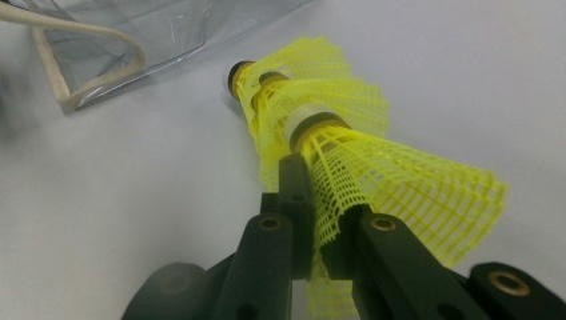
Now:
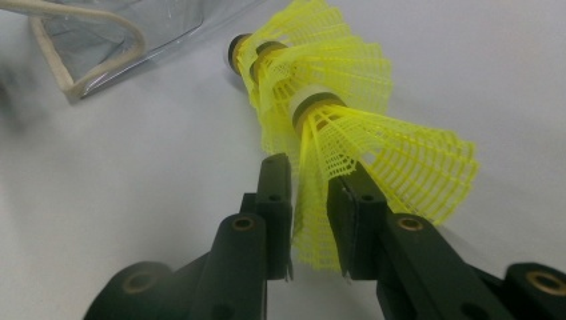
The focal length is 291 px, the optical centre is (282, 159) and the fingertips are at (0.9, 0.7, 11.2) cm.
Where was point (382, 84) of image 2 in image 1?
[379, 122]
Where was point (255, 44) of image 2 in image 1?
[257, 74]
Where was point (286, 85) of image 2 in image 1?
[286, 117]
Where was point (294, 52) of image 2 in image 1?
[297, 88]
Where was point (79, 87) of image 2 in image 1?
[75, 98]
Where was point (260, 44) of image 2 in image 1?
[262, 74]
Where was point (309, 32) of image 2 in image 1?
[309, 66]
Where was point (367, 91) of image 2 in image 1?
[363, 127]
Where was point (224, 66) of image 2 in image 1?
[223, 89]
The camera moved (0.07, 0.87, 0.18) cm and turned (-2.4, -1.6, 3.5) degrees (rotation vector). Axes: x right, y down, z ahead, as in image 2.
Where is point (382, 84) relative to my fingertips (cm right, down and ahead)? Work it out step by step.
In image 1: (379, 122)
Lens distortion: small
With the camera's turn undone = (379, 122) rotated by (2.4, 1.6, -3.5) degrees = (386, 103)
Shift in y = 103 - 84 = 19 px
Pixels from centre = 103 - 159 = -56 px
Depth = (focal length × move down - pixels from centre × move ahead) / shift = (291 × 0.87 - (-56) × 0.18) / 19 = (253.17 - (-10.08)) / 19 = 263.25 / 19 = 13.9 cm
Right of the camera = (x - centre x) × depth / focal length = (382 - 282) × 13.9 / 291 = 4.8 cm
Down from the camera = (y - centre y) × depth / focal length = (84 - 159) × 13.9 / 291 = -3.6 cm
Offset = (right, down, depth) - fingertips = (4.8, -3.6, 13.9) - (0.9, 0.7, 11.2) = (3.9, -4.3, 2.7) cm
Would the fingertips close on that exact spot? no
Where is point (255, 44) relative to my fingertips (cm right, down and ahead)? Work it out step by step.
In image 1: (257, 74)
Lens distortion: small
With the camera's turn undone = (257, 74) rotated by (2.4, 1.6, -3.5) degrees = (259, 62)
Shift in y = 62 - 44 = 18 px
Pixels from centre = 62 - 159 = -97 px
Depth = (focal length × move down - pixels from centre × move ahead) / shift = (291 × 0.87 - (-97) × 0.18) / 18 = (253.17 - (-17.46)) / 18 = 270.63 / 18 = 15.0 cm
Right of the camera = (x - centre x) × depth / focal length = (255 - 282) × 15.0 / 291 = -1.4 cm
Down from the camera = (y - centre y) × depth / focal length = (44 - 159) × 15.0 / 291 = -5.9 cm
Offset = (right, down, depth) - fingertips = (-1.4, -5.9, 15.0) - (0.9, 0.7, 11.2) = (-2.3, -6.6, 3.8) cm
Would the fingertips close on that exact spot? no
